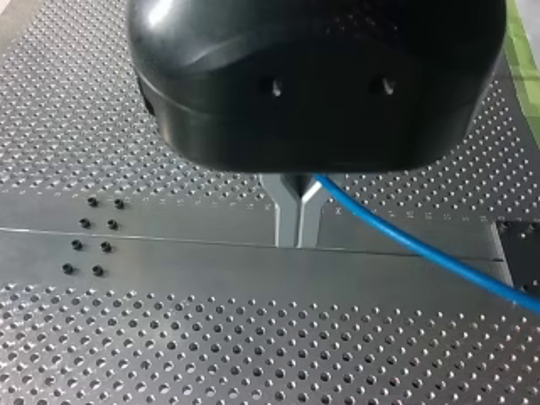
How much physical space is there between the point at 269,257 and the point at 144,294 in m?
0.131

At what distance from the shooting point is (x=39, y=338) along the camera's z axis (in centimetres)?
46.6

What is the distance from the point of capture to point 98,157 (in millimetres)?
620

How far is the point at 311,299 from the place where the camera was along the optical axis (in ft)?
1.641

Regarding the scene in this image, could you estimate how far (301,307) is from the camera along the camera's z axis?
1.618 ft

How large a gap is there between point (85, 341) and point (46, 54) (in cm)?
47.9

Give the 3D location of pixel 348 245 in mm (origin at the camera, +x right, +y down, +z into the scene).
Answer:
(83, 46, 546)

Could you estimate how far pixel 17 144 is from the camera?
2.074 feet

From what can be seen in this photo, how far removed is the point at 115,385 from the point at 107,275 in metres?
0.114

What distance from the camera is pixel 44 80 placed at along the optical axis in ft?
2.358

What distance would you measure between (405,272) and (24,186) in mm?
434

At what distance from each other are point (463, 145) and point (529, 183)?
3.46 inches

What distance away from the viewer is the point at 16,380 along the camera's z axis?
43.8cm

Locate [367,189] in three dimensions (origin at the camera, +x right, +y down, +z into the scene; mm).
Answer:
(113, -15, 600)

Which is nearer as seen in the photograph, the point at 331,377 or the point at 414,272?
the point at 331,377

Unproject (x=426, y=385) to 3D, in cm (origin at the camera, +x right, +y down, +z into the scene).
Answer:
(13.6, 16.0, 44.8)

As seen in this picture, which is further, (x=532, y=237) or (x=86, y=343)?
(x=532, y=237)

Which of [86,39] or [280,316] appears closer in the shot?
[280,316]

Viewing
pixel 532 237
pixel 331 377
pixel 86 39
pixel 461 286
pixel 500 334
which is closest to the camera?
pixel 331 377

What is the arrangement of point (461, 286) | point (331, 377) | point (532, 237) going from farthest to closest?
point (532, 237), point (461, 286), point (331, 377)

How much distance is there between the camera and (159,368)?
1.471ft

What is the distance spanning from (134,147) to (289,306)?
0.288 m

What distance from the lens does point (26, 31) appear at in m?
0.799
